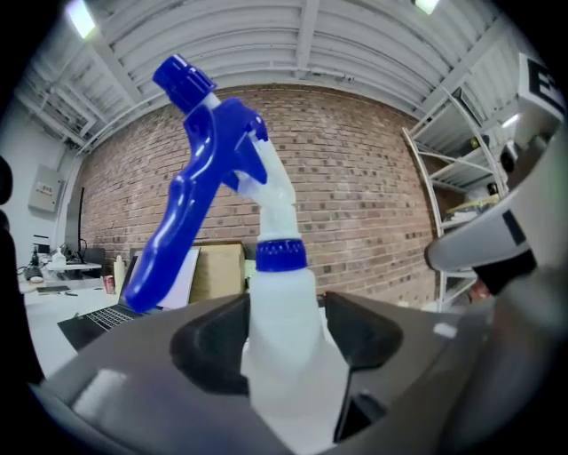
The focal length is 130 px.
Q1. What's the depth to the surface at <385, 230>?
Options: 0.353 meters | 0.725 meters | 0.172 meters
A1. 0.725 meters

Q2. What's the depth to the surface at <312, 259>?
Options: 0.406 meters | 0.251 meters | 0.659 meters | 0.155 meters
A2. 0.659 meters

Q3. What's the depth to the surface at <351, 155>?
Options: 3.239 meters | 0.790 meters | 1.599 meters
A3. 0.790 meters

Q4. What's the depth to the surface at <366, 203>?
Options: 0.471 meters | 0.741 meters
A4. 0.741 meters

Q5. What's the depth to the surface at <318, 211>?
Options: 0.146 meters | 0.321 meters | 0.705 meters | 1.547 meters
A5. 0.705 meters

Q6. What's the depth to the surface at <352, 169>?
Options: 1.280 meters | 0.772 meters | 3.525 meters | 2.124 meters
A6. 0.772 meters

Q7. What distance is the surface at <367, 282> from the camera at?
Options: 0.661 meters | 2.599 meters | 0.333 meters | 1.310 meters
A7. 0.661 meters

